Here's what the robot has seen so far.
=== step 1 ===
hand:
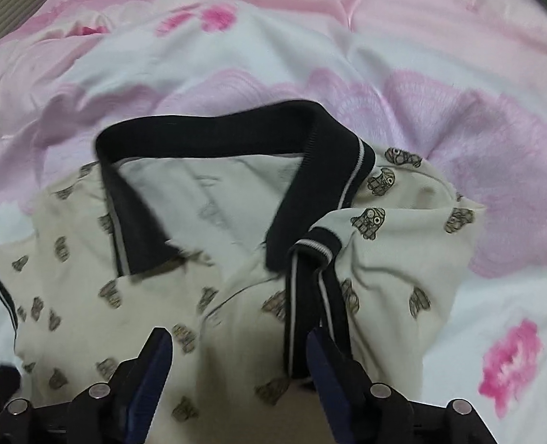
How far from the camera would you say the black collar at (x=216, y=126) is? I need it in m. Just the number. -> 0.185
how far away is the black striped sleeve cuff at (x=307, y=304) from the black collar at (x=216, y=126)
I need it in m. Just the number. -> 0.125
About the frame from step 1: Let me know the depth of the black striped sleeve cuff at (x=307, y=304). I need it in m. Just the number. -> 0.164
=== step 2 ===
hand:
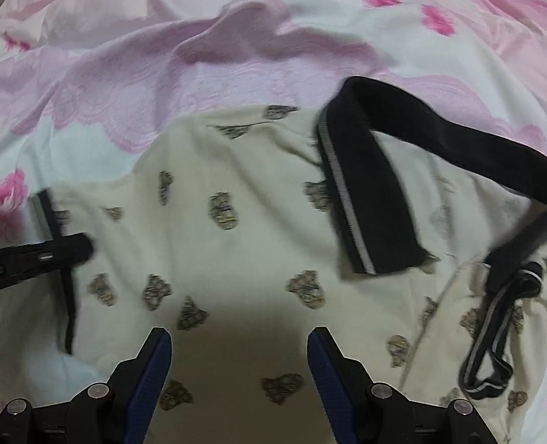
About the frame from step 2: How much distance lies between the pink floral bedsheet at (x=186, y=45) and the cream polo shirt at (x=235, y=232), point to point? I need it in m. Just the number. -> 0.127
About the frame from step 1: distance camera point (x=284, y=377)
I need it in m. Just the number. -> 0.168
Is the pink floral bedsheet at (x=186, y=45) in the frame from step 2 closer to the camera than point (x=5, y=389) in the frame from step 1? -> nope
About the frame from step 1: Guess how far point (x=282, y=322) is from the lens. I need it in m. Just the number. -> 0.176
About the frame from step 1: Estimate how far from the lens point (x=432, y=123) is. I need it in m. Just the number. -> 0.150
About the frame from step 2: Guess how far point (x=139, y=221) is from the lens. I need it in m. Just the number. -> 0.170
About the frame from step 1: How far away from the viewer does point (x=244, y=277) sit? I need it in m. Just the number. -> 0.182
